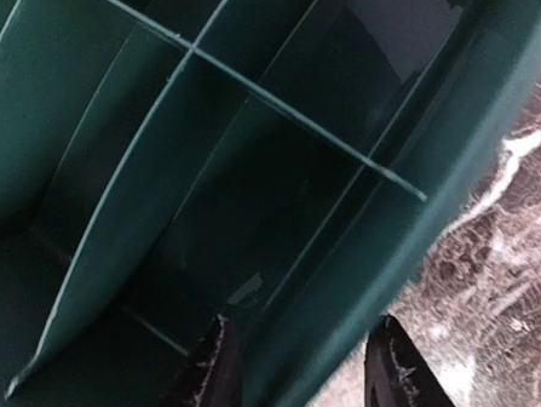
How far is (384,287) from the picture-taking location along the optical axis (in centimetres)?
7.2

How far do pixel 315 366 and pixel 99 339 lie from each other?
10.4 cm

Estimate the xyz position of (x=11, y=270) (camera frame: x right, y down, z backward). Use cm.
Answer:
(-10.5, 2.8, -14.5)

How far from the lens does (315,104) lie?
148mm

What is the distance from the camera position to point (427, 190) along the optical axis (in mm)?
75

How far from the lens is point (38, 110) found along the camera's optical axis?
133mm

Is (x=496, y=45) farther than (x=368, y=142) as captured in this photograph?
No

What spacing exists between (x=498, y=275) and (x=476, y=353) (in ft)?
0.116

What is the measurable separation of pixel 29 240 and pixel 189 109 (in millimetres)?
113

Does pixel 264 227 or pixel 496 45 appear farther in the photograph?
pixel 264 227

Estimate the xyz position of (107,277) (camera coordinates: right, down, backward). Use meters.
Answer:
(-0.055, 0.025, -0.132)

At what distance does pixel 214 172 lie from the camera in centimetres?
15.8

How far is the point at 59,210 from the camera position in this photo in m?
0.172

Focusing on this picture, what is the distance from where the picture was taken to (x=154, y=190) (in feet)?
0.414

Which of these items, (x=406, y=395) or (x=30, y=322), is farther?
(x=30, y=322)

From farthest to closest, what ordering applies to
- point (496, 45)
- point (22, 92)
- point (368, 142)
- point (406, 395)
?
point (368, 142) → point (22, 92) → point (496, 45) → point (406, 395)

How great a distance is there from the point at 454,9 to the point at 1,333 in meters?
0.200

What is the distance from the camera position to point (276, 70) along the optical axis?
0.149 meters

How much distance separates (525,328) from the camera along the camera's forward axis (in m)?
0.149

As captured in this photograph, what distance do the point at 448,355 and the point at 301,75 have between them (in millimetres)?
128

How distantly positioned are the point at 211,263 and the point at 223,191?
2.9cm

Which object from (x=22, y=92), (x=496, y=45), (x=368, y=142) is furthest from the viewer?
(x=368, y=142)

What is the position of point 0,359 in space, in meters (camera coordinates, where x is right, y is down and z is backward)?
(-0.087, 0.050, -0.108)
